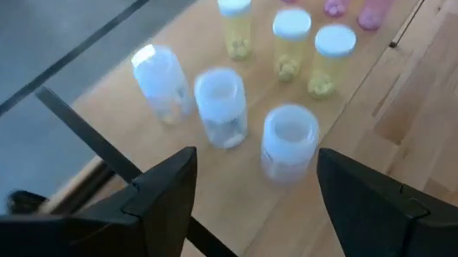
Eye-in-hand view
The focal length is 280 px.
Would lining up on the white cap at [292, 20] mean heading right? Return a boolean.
True

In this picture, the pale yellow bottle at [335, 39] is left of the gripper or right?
Pretty sure it's right.

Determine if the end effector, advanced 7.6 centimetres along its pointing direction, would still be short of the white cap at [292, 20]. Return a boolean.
True

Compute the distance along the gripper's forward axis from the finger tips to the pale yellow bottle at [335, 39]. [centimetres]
10.5 centimetres ahead.

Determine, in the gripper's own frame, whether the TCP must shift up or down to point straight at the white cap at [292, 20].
In the end effector's frame, the vertical direction toward the white cap at [292, 20] is up.

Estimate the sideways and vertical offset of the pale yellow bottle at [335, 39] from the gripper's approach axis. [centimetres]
Move the gripper 5.7 centimetres right and 3.7 centimetres up.

